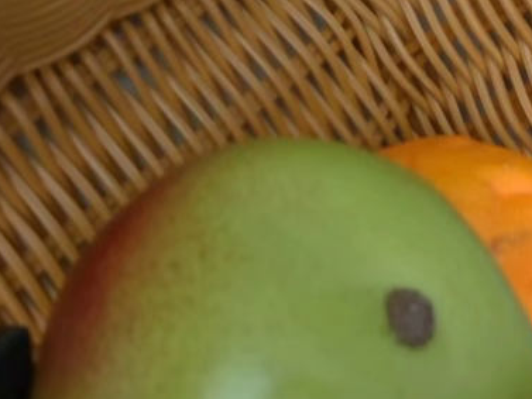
Would you say the orange near (528, 244) is left or right of the gripper?
Answer:
Right
Going 4 in along the direction the fingers point: short of the orange near (528, 244) still? Answer yes or no.
Answer:
No
